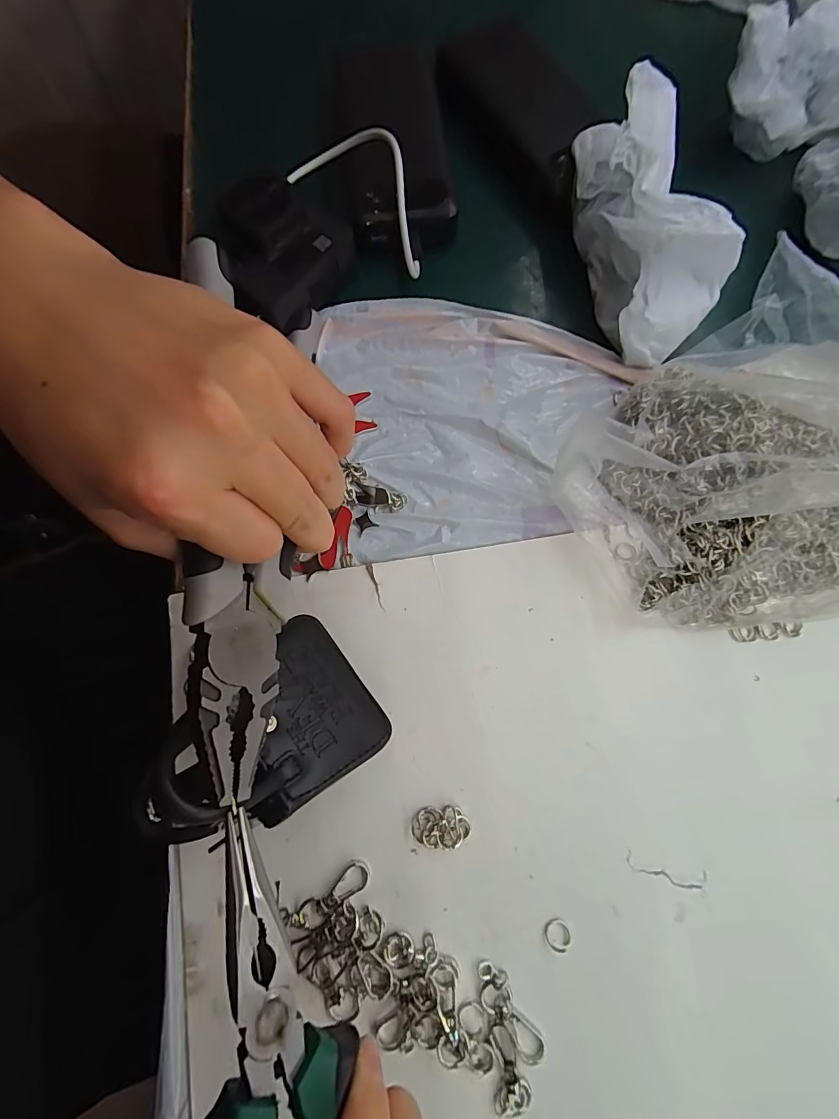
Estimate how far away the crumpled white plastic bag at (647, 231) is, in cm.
25.9
